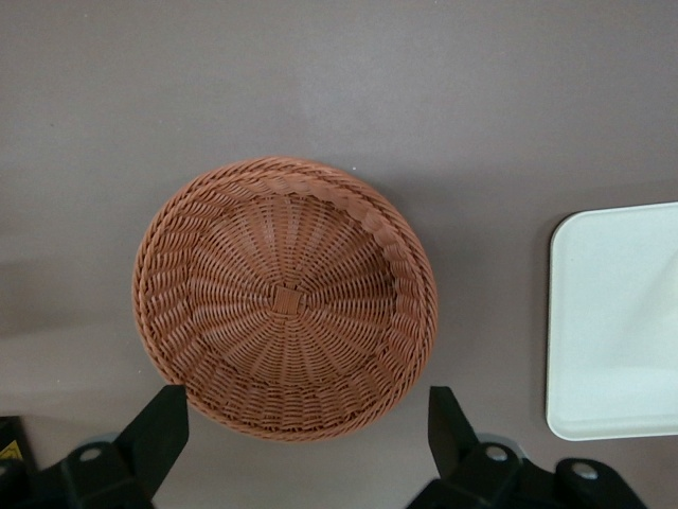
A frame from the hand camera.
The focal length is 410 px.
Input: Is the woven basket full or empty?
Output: It's empty.
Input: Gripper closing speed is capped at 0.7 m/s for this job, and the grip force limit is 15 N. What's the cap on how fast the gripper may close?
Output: The gripper's closing speed is capped at 0.7 m/s.
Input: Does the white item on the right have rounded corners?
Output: Yes, it does.
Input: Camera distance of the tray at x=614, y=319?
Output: 43.3 centimeters
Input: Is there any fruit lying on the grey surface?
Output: No, there isn't.
